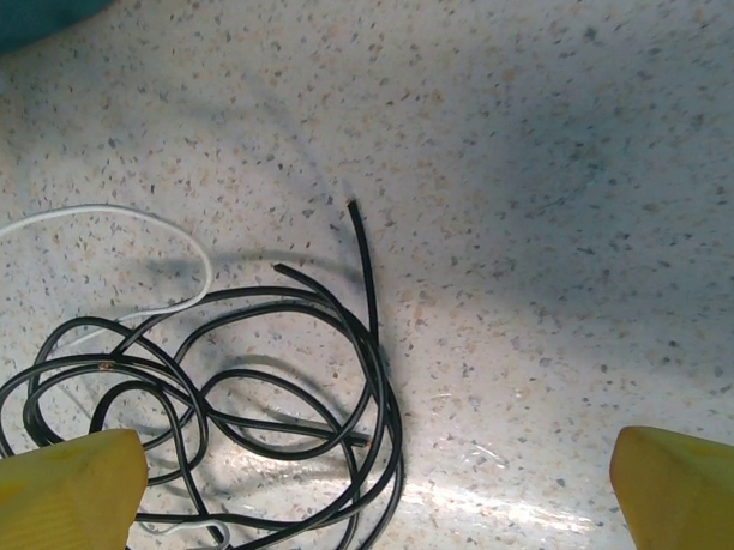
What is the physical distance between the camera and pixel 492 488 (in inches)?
6.23

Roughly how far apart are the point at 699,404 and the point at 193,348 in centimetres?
17.9

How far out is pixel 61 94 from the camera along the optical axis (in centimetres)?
20.9

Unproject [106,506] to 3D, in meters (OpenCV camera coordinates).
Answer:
(-0.046, 0.041, 0.082)

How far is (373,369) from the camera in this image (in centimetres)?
15.9

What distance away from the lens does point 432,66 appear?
161 mm

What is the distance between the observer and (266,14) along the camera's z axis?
0.587ft

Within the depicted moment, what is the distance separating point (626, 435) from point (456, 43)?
0.131 m

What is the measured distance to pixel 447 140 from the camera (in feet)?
0.526

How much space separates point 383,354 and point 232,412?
0.224 ft

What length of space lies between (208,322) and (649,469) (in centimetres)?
15.3

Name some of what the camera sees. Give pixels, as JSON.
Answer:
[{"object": "thin white wire", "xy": [104, 207]}]

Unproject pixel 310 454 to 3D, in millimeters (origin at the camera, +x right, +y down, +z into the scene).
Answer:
(-21, 65, 169)

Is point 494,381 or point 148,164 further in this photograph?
point 148,164

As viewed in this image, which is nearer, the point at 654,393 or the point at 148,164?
the point at 654,393

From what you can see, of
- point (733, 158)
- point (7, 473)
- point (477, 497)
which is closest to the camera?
point (7, 473)

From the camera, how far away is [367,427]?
17.0 cm

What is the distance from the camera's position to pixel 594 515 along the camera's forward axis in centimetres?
14.9
